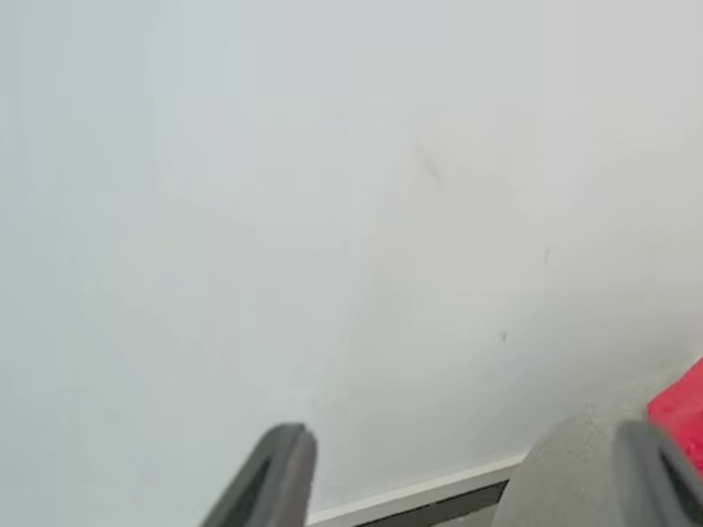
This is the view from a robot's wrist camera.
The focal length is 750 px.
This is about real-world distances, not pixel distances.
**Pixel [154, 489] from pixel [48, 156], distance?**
305 millimetres

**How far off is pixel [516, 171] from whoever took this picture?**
725 millimetres

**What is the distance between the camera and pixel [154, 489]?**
665 millimetres

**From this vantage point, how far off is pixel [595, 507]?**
505 millimetres

